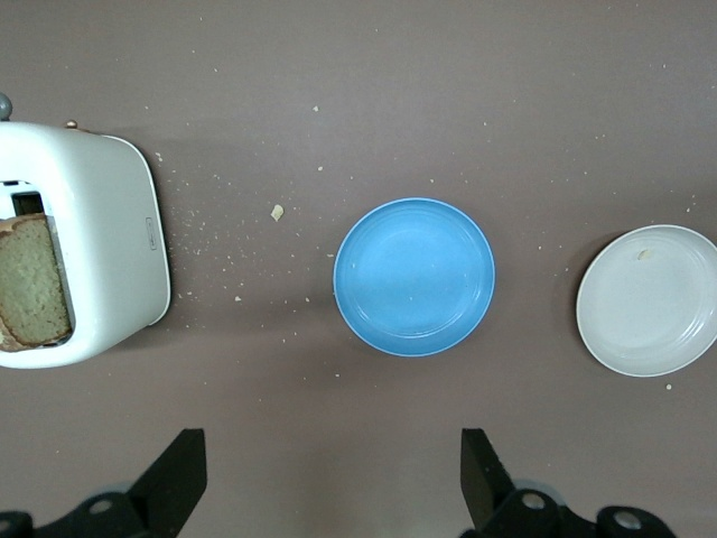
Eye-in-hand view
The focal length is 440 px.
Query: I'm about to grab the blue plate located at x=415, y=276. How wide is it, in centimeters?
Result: roughly 20.1 cm
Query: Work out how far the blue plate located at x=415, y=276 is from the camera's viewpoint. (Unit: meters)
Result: roughly 0.552 m
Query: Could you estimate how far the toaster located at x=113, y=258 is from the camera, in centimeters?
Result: roughly 41.9 cm
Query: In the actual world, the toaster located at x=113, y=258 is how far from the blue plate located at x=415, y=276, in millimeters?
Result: roughly 337 mm
